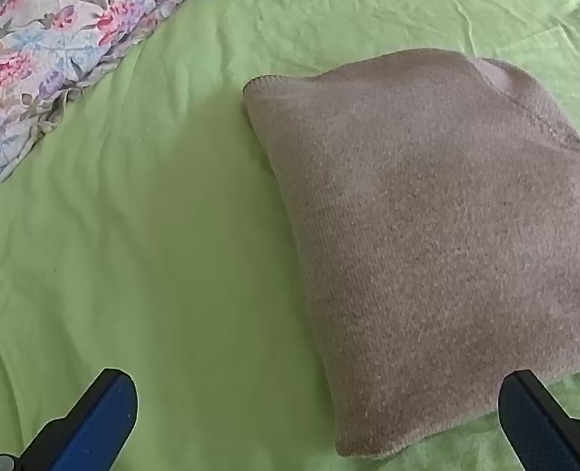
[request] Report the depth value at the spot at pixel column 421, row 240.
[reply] 20.6 cm
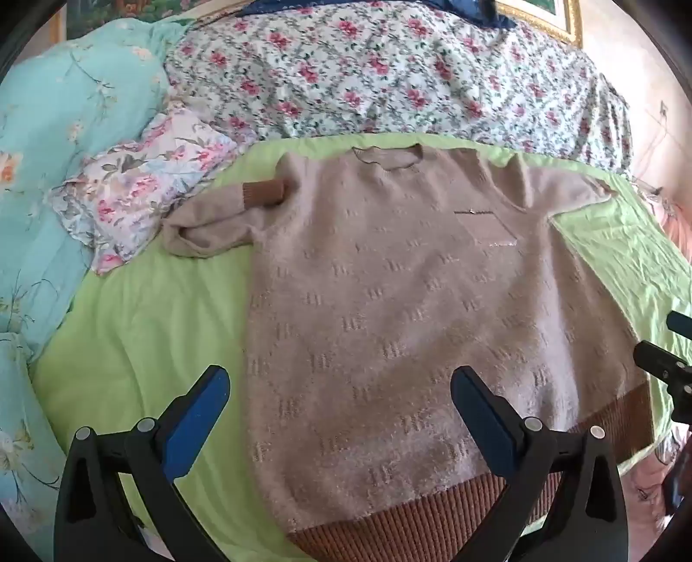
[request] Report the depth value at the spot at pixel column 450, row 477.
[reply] 15.6 cm
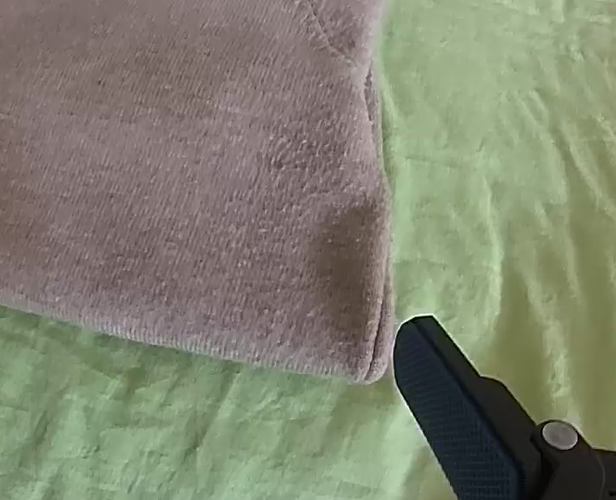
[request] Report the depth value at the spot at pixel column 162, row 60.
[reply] 20.5 cm
